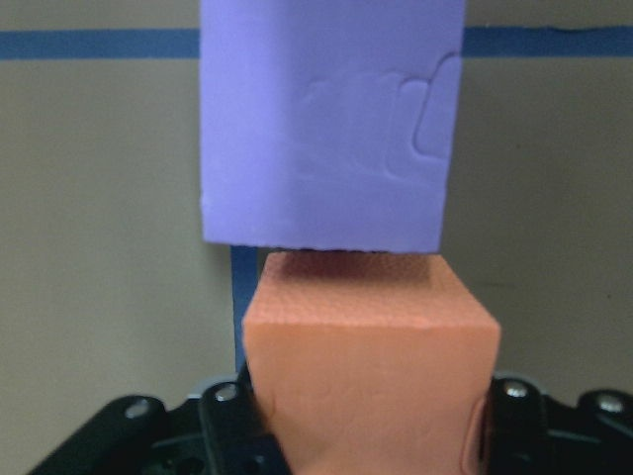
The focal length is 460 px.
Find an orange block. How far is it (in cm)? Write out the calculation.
Position in the image: (372, 346)
Endpoints: (248, 363), (494, 363)
Span in pixels = 494 - 248 = 246 px
Real span ≈ 5.4 cm
Distance = focal length × real span / span in pixels = 460 × 5.4 / 246 = 10.1 cm
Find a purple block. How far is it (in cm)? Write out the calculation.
Position in the image: (328, 96)
Endpoints: (201, 126), (453, 126)
Span in pixels = 453 - 201 = 252 px
Real span ≈ 5.6 cm
Distance = focal length × real span / span in pixels = 460 × 5.6 / 252 = 10.2 cm
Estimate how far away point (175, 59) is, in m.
0.161
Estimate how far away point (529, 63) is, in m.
0.154
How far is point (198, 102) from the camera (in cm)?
16.3
